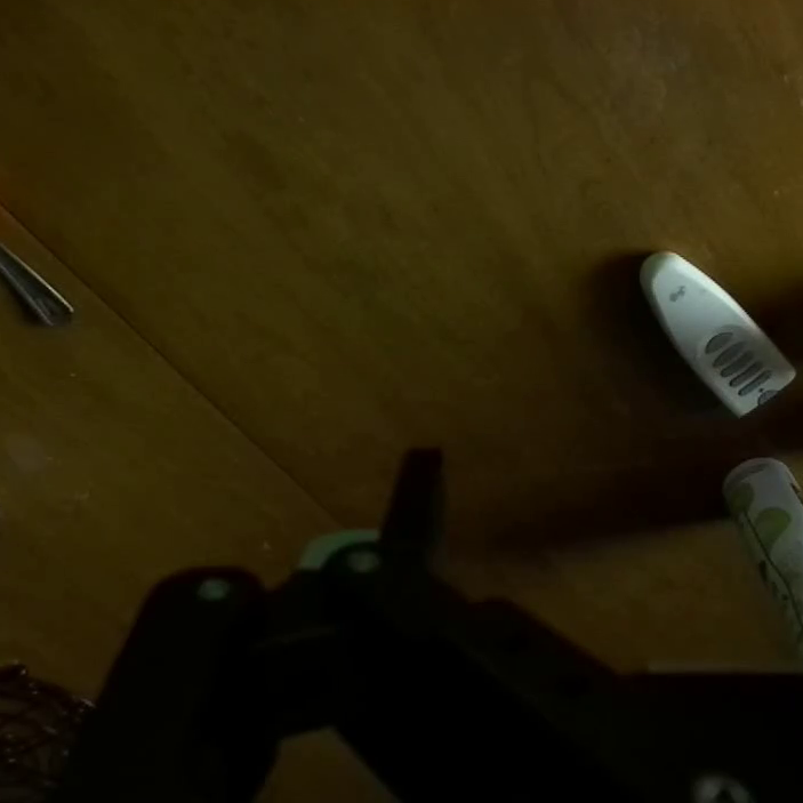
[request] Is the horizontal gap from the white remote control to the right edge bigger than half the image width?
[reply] no
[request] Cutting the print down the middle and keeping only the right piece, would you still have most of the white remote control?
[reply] yes
